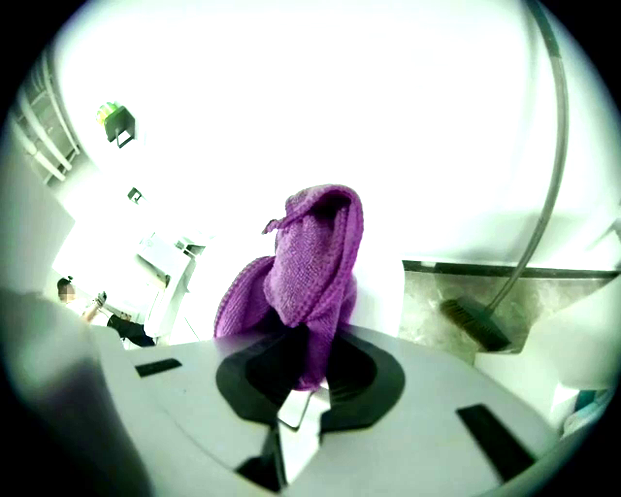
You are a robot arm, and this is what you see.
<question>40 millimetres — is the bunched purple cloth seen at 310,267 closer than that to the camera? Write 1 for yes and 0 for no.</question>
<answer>0</answer>
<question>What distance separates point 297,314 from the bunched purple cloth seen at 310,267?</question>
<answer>Approximately 28 millimetres.</answer>
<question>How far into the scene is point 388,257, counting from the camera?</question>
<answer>Approximately 125 millimetres.</answer>
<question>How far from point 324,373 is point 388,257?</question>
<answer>Approximately 106 millimetres.</answer>
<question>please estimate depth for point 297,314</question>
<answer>Approximately 78 millimetres.</answer>
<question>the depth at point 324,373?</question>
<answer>Approximately 82 millimetres.</answer>
